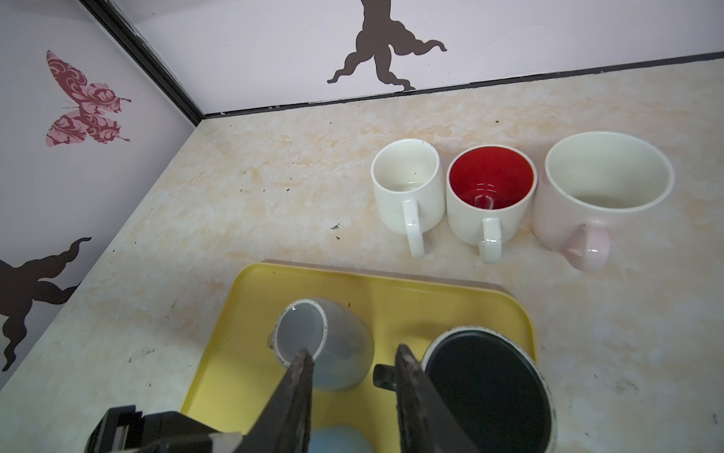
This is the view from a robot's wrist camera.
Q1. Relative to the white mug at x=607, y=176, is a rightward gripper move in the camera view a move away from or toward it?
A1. toward

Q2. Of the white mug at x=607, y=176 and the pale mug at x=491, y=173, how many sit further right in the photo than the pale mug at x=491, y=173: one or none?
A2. one

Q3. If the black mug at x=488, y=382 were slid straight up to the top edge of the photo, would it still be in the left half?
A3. no

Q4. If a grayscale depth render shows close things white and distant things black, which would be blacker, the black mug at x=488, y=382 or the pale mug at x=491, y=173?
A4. the pale mug

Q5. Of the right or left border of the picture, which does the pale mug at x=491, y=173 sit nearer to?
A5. right

